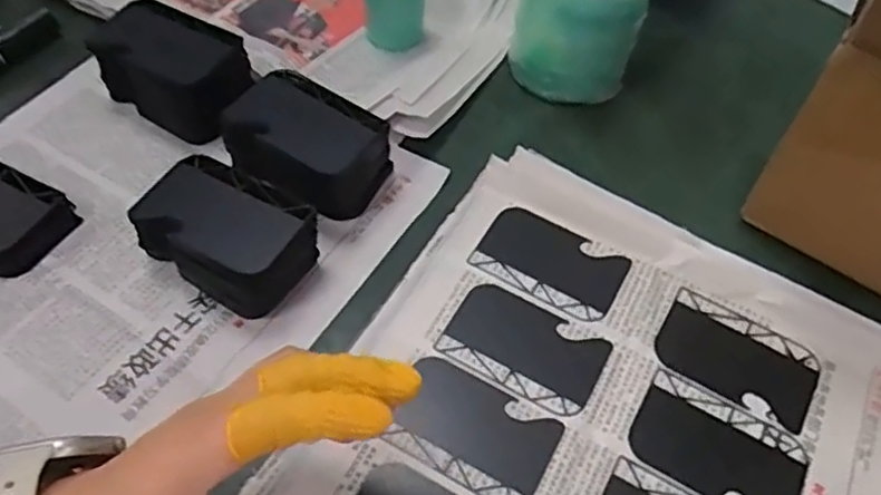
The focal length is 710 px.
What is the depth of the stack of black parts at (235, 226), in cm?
39.8
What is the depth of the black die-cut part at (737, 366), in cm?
39.2
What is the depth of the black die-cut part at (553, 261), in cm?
42.4
